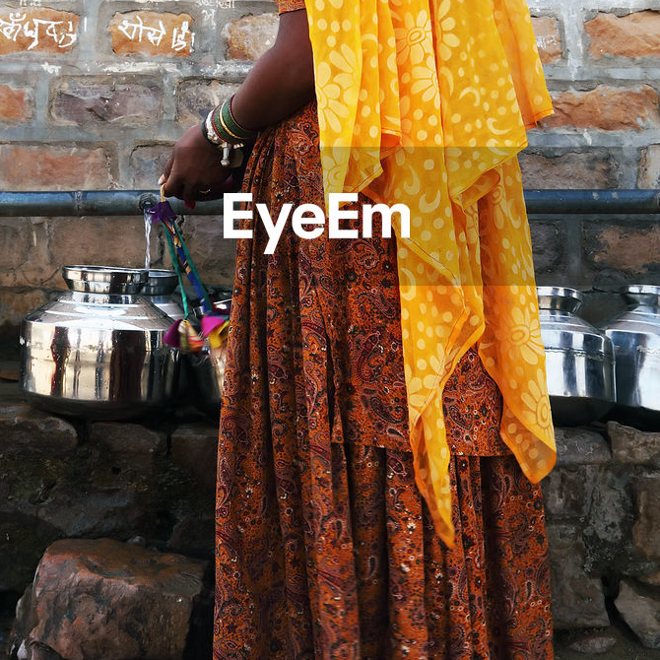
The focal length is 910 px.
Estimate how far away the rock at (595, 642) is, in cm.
227.0
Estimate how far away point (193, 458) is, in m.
2.311
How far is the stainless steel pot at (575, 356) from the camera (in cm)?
225.4
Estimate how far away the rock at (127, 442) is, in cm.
233.4
